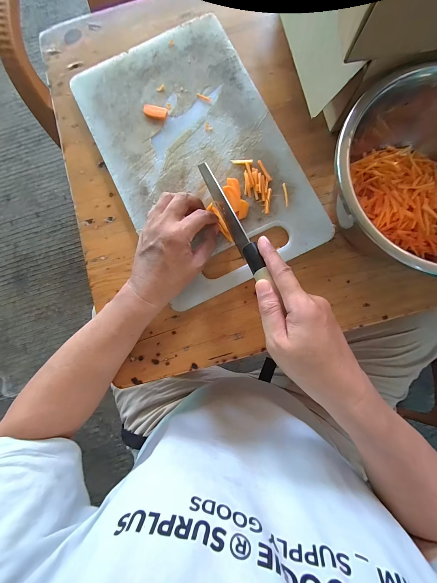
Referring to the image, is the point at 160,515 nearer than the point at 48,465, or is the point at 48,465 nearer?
the point at 160,515

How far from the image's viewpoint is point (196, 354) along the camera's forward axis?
1.069ft

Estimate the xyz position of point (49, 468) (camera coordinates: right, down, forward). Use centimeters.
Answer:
(-17.8, 18.6, 24.7)

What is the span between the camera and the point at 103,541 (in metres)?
0.189

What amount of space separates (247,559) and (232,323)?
0.217 meters

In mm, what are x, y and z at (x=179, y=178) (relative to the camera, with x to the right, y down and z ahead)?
(-56, -164, 342)

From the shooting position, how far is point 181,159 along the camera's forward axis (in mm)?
345

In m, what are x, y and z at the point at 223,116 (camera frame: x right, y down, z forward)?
(0.007, -0.260, 0.350)

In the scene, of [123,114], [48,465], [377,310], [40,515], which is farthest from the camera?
[123,114]

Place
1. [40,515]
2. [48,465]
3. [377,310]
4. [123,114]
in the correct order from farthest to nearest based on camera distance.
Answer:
[123,114]
[377,310]
[48,465]
[40,515]

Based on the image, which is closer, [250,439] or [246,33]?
[250,439]

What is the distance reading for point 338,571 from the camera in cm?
17.2

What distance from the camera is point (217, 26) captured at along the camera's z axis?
1.202ft

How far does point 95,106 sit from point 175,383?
19.31 inches

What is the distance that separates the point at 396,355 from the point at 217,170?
0.440m

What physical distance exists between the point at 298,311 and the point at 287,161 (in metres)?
0.244

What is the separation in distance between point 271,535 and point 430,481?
0.167 m

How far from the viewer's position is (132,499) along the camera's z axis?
21.6 centimetres

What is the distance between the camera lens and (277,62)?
0.368 metres

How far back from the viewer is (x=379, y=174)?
317 mm

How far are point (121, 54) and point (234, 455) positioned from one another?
0.594m

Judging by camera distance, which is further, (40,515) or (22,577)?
(40,515)

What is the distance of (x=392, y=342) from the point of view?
16.88 inches
